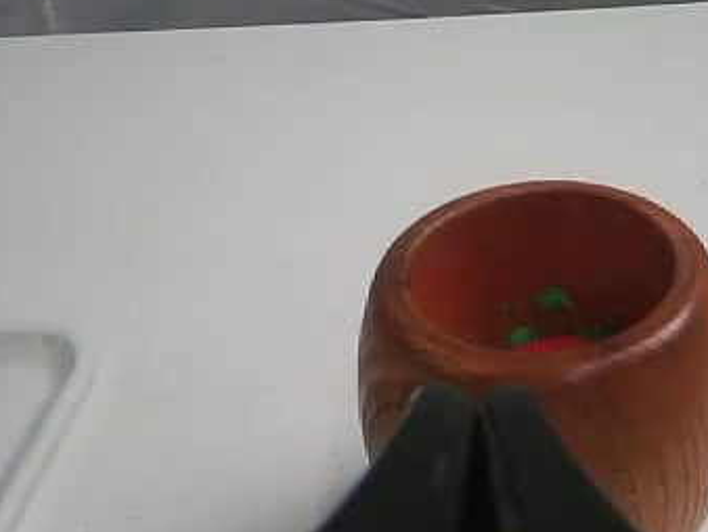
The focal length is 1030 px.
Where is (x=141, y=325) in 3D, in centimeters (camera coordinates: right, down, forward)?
(-8.6, 2.4, 43.5)

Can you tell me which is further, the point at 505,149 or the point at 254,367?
the point at 505,149

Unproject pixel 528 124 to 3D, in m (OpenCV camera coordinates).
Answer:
(0.092, -0.075, 0.538)

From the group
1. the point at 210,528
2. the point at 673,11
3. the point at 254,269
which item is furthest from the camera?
the point at 673,11

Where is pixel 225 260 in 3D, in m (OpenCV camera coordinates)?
(-0.057, -0.002, 0.466)

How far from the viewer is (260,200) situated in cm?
50.5

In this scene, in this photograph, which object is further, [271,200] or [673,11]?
[673,11]

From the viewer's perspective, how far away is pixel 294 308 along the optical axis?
432 millimetres

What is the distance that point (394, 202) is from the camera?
0.490m

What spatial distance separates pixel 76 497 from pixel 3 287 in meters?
0.139

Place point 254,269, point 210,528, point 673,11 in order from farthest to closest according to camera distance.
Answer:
1. point 673,11
2. point 254,269
3. point 210,528

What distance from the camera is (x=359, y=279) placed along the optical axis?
0.443 meters

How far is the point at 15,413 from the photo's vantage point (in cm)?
40.1

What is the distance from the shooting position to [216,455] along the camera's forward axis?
371mm

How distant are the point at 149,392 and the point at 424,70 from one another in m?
0.288

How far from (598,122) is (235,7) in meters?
0.354

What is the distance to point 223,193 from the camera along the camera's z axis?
515 mm

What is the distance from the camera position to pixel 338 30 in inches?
26.26

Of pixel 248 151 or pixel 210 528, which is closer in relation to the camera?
pixel 210 528

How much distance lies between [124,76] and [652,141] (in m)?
0.321

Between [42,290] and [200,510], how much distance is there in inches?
6.14

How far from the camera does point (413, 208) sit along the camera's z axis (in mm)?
482

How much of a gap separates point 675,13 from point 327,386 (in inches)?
15.17
